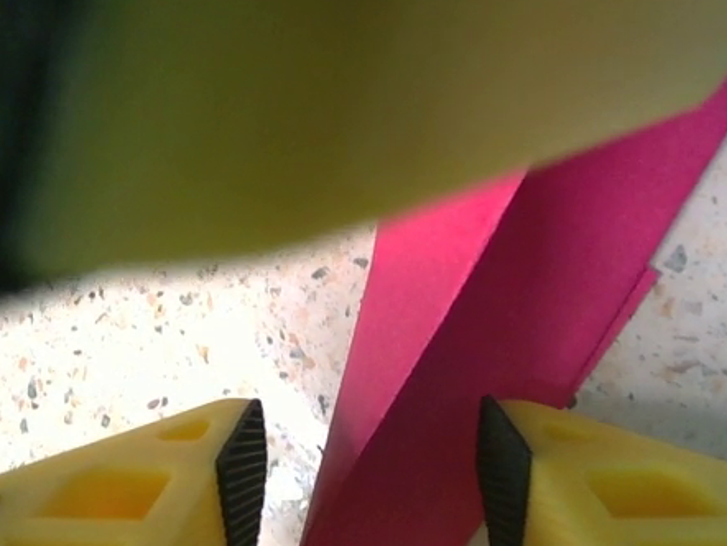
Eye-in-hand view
TCP delta to the pink paper at [504, 308] ... Right 1.7 cm, up 2.0 cm, forward 0.2 cm.
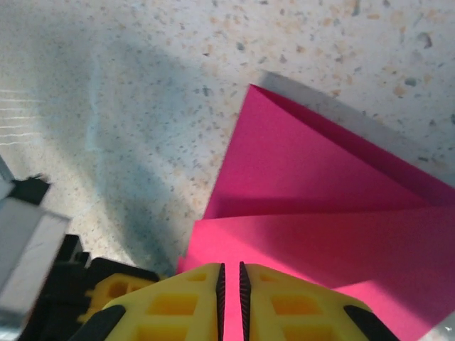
TCP delta to the pink paper at [389, 259] ... Right 4.7 cm, up 1.2 cm, back 0.5 cm.
